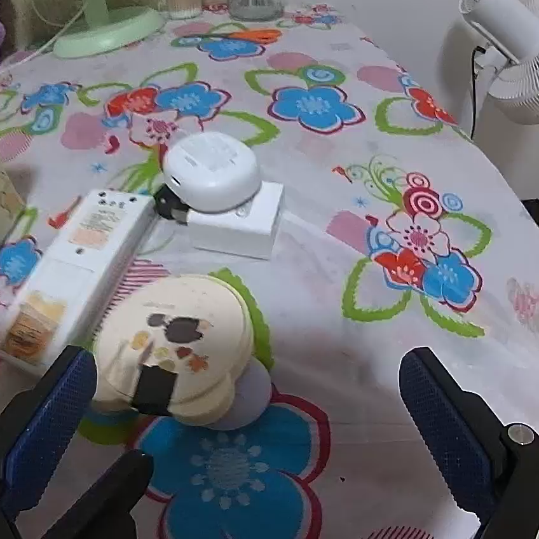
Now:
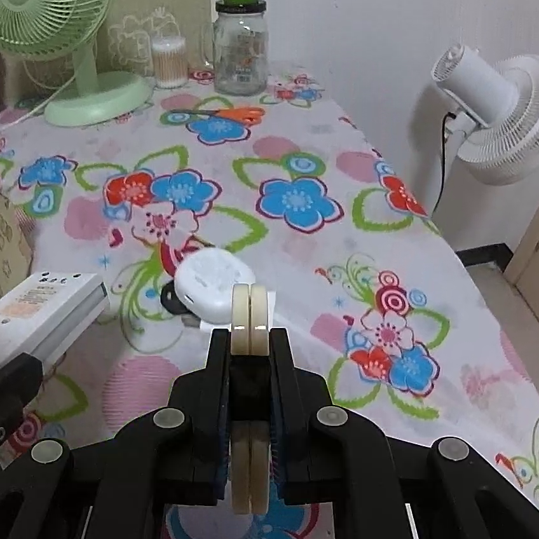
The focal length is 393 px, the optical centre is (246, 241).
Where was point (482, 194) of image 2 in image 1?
[516, 137]
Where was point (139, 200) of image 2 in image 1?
[142, 110]
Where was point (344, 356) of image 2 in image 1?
[366, 258]
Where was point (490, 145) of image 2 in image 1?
[522, 81]
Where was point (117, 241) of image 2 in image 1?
[113, 147]
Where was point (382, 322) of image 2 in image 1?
[412, 225]
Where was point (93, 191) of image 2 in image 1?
[94, 106]
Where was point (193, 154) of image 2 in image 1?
[203, 69]
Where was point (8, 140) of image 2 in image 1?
[15, 76]
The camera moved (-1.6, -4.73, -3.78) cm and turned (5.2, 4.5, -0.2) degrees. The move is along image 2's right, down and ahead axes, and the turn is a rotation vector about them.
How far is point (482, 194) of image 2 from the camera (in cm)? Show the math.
Match in image 1: (516, 137)
Lens distortion: too large to triangulate
Depth by eye ≈ 100.3 cm
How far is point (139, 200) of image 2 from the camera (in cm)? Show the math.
Match in image 1: (142, 110)
Lens distortion: too large to triangulate
Depth by eye ≈ 36.7 cm
